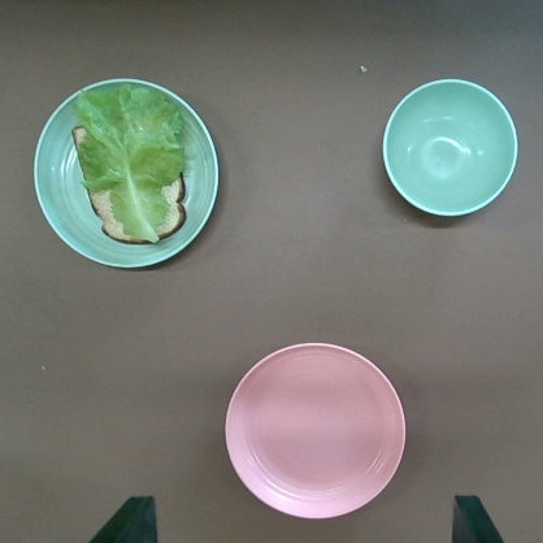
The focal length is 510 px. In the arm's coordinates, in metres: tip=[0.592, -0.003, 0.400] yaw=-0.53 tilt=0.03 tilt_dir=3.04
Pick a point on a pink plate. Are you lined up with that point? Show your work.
Pink plate: at (315, 415)
Spot straight below the gripper: (337, 337)
Error right in the picture ≈ -0.026 m
Error up in the picture ≈ -0.087 m
Picture right, in the arm's axes = (cos(yaw), sin(yaw)) = (cos(-0.53), sin(-0.53)) = (0.863, -0.506)
Picture up, in the arm's axes = (-sin(yaw), cos(yaw)) = (0.506, 0.863)
Move = error right × picture right + error up × picture up = -0.026 × (0.863, -0.506) + (-0.087) × (0.506, 0.863) = (-0.066, -0.062) m
Goal = tip + move = (0.592, -0.003) + (-0.066, -0.062) = (0.526, -0.065) m
Length of the move = √((-0.066)² + (-0.062)²) = 0.091 m
Lined up (within 0.02 m)? 0.091 ≥ 0.02, so no
